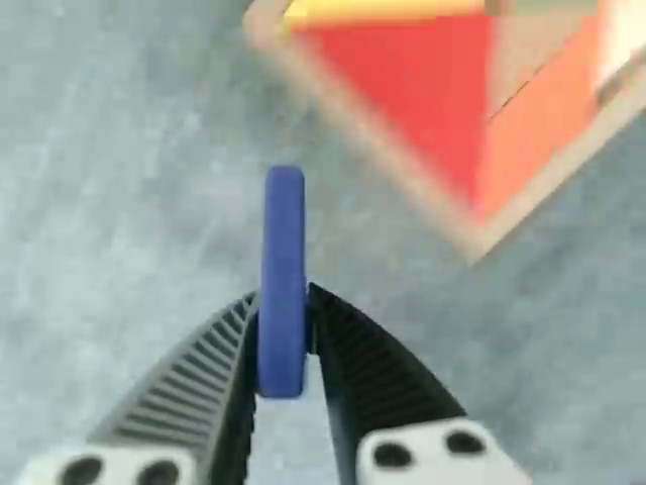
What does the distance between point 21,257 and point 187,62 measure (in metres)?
0.11

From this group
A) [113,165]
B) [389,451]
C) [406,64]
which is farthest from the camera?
[113,165]

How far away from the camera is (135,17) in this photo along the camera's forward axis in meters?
0.16

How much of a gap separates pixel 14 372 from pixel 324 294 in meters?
0.17

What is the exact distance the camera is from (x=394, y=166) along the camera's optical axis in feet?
0.55

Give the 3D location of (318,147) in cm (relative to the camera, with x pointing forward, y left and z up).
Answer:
(17.2, 0.1, 3.6)

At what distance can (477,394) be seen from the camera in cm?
19.8

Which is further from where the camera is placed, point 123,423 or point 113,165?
point 113,165

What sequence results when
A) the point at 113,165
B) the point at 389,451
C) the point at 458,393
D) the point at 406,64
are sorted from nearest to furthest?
the point at 389,451 < the point at 406,64 < the point at 113,165 < the point at 458,393

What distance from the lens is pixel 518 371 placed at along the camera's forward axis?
194mm

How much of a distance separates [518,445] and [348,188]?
0.14 meters

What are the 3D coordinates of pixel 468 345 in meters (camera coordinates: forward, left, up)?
(0.192, -0.062, -0.043)

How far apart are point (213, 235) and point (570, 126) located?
138 millimetres

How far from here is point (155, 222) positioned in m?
0.18

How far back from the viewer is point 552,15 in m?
0.15

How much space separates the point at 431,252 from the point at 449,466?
0.394ft

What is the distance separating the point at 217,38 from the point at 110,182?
6.9cm

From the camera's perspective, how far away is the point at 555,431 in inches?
7.94

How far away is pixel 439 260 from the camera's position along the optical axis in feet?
0.60

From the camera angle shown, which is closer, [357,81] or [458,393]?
[357,81]

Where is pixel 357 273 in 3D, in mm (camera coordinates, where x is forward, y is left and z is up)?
(186, -15, -12)

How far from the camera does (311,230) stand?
18.2 centimetres

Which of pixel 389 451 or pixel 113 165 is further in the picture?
pixel 113 165
